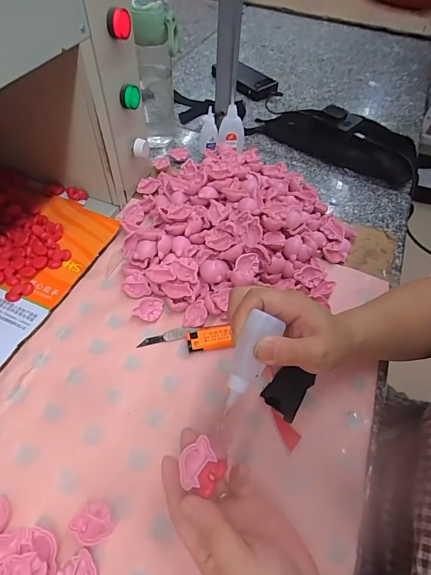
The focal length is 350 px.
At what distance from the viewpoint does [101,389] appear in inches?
14.18

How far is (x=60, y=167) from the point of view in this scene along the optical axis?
49.1 centimetres

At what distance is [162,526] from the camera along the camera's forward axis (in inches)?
11.46

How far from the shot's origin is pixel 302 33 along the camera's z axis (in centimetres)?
91.1

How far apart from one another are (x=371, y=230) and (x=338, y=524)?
0.381 meters

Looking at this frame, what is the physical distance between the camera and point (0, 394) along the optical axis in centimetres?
34.8

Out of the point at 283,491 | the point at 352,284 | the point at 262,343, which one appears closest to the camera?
the point at 262,343

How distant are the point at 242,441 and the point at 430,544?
15.4cm

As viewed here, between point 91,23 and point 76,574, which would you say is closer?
point 76,574

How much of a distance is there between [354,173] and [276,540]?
558 mm

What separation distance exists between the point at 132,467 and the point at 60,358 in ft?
0.452

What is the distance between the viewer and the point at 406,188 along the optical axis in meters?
0.588

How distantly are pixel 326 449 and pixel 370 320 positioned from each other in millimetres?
131

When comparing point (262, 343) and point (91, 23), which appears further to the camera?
point (91, 23)

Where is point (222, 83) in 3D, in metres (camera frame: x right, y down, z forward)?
(0.013, -0.373, 0.638)

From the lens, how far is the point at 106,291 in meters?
0.432

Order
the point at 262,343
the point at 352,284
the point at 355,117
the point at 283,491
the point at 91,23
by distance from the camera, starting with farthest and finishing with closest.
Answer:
1. the point at 355,117
2. the point at 352,284
3. the point at 91,23
4. the point at 283,491
5. the point at 262,343

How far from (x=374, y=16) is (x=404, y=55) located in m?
0.165

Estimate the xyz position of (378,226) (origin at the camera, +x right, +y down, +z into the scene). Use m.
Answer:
(0.248, -0.093, 0.533)

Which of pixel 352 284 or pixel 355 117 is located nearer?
pixel 352 284

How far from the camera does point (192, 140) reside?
642 mm

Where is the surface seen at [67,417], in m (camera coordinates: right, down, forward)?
(-0.144, 0.127, 0.340)

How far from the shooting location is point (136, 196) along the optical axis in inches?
21.04
